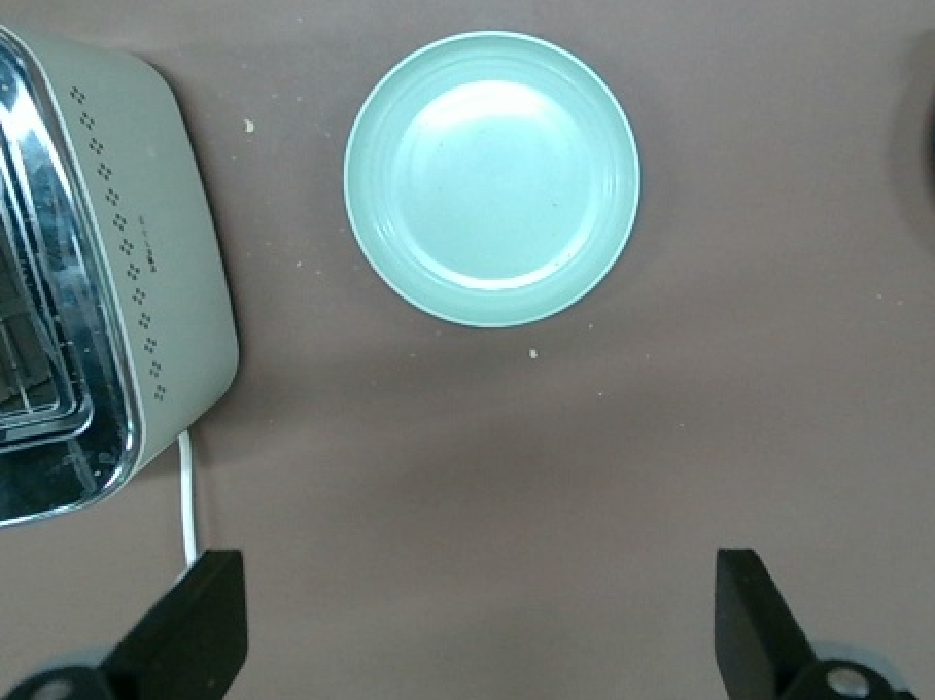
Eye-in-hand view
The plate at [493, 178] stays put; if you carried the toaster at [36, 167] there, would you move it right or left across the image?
right
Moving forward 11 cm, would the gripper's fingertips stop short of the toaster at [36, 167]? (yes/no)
yes
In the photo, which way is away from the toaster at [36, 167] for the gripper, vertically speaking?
down
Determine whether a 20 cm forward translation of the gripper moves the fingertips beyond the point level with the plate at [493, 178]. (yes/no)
no
